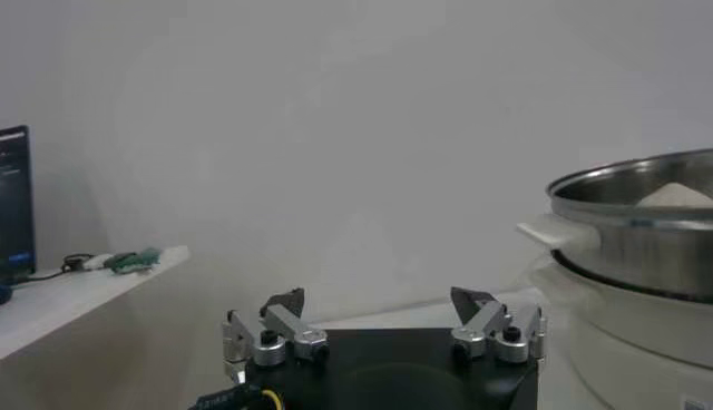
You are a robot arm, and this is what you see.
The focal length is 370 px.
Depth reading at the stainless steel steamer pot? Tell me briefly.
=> 32.0 cm from the camera.
